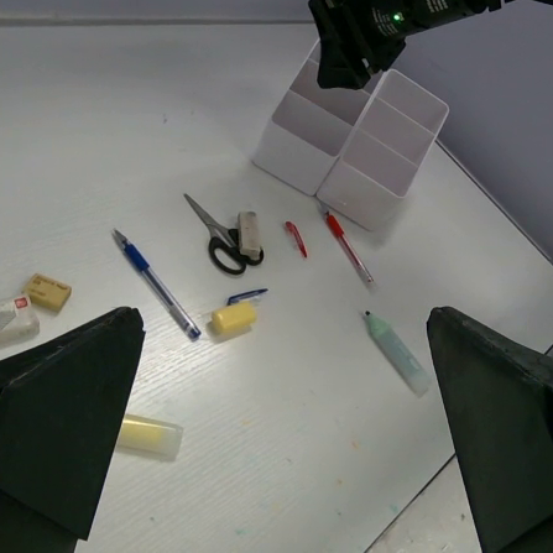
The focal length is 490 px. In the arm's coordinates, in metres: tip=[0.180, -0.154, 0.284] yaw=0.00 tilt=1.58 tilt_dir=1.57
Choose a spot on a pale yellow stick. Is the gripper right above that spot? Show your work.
Pale yellow stick: pixel (149, 436)
Where the gripper would land: (147, 511)
Offset right in the image ≈ -0.010 m
Offset up in the image ≈ 0.050 m
Image right, in the arm's axes = (cos(yaw), sin(yaw)) = (cos(0.00), sin(0.00)) = (1.000, 0.000)
Image up, in the arm's axes = (-sin(yaw), cos(yaw)) = (0.000, 1.000)
Move = offset right × image right + offset up × image up = -0.010 × (1.000, 0.000) + 0.050 × (0.000, 1.000) = (-0.010, 0.050) m
Goal = tip + move = (0.180, -0.154) + (-0.010, 0.050) = (0.170, -0.104) m
Distance to move = √((-0.010)² + 0.050²) = 0.051 m
Lined up (within 0.02 m)? 0.051 ≥ 0.02, so no
